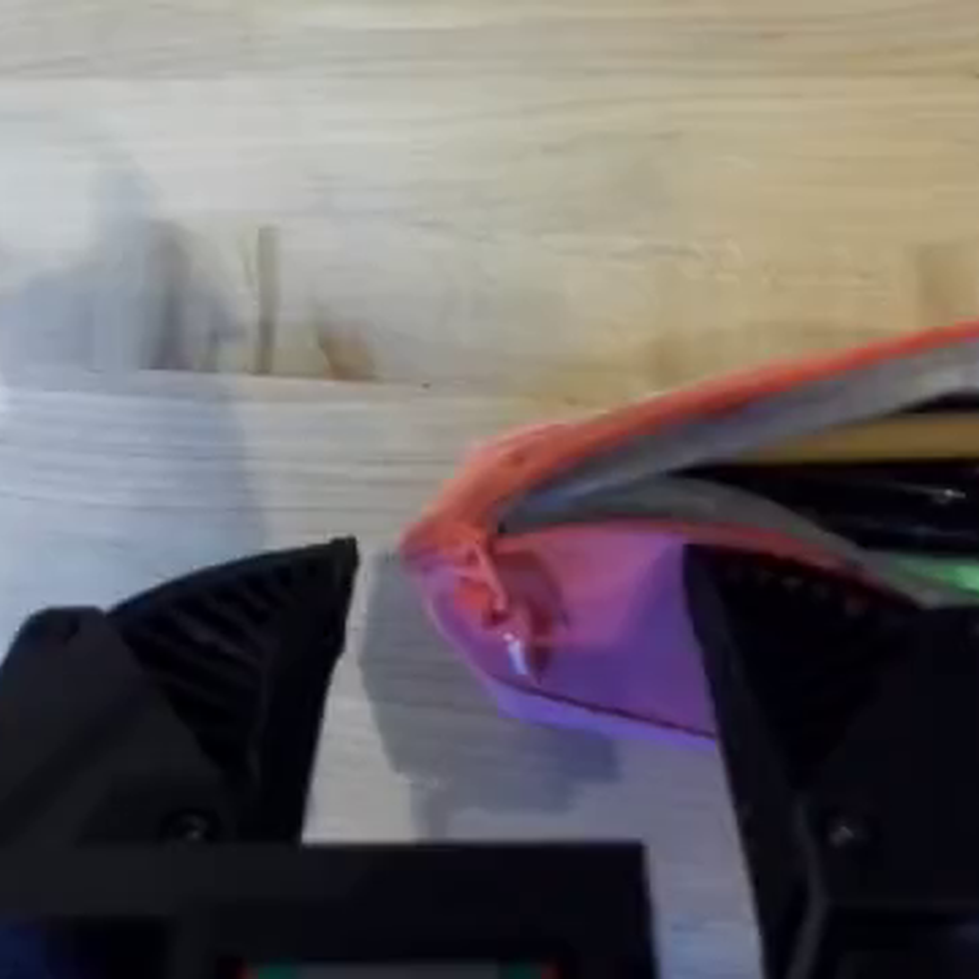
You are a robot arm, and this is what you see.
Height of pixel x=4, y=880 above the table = 7.8 inches
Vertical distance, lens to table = 10.8 inches
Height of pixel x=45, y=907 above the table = 7.8 inches
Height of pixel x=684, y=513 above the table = 3.4 inches
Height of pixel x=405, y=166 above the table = 0.0 inches
